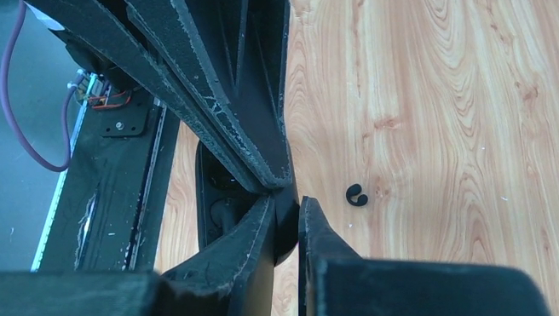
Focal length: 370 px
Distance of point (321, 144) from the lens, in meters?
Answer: 0.470
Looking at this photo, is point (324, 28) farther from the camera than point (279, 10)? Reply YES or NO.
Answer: YES.
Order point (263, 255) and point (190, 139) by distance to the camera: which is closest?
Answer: point (263, 255)
